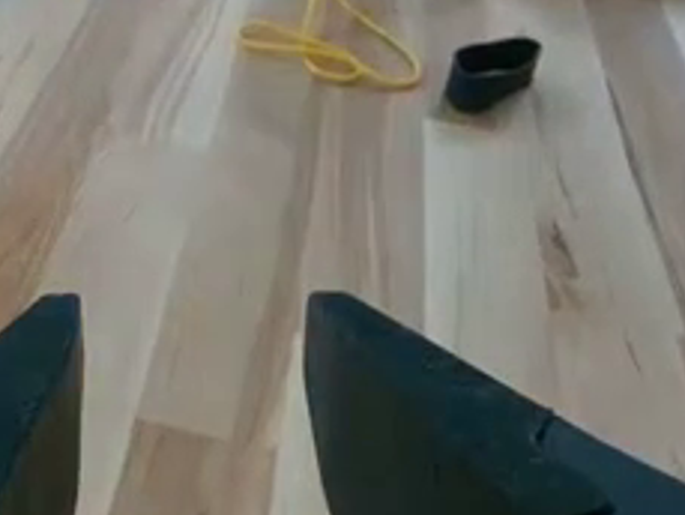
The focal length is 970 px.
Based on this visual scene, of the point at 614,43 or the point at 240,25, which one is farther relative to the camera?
the point at 614,43

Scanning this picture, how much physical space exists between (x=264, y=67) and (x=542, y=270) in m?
0.153

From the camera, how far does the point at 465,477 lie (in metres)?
0.074

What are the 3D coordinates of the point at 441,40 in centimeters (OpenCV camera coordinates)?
(4.7, -10.8, 49.7)

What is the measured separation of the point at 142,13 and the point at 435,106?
145 millimetres

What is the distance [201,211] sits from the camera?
0.367 metres

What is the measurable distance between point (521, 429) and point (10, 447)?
38 mm

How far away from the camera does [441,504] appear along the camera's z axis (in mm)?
78

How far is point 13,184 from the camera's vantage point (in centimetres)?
35.1

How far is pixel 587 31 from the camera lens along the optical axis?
1.744ft

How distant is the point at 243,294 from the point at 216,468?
7.2 cm

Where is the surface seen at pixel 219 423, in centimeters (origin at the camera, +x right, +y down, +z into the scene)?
(-3.8, 5.0, 29.9)

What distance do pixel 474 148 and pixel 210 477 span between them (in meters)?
0.208

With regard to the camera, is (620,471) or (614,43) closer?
(620,471)

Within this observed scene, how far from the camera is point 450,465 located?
2.97 inches

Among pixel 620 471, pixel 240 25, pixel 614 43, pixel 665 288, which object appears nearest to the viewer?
pixel 620 471

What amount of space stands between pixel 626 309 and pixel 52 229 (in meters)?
0.209

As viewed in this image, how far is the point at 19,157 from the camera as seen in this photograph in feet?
1.191

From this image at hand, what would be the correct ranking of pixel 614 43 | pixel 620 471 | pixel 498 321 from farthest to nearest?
pixel 614 43 → pixel 498 321 → pixel 620 471

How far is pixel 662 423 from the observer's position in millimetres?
346

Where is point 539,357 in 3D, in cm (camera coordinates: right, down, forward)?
(6.3, 3.3, 35.4)

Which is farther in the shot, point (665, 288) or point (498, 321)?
point (665, 288)

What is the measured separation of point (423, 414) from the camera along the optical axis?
8.0 cm
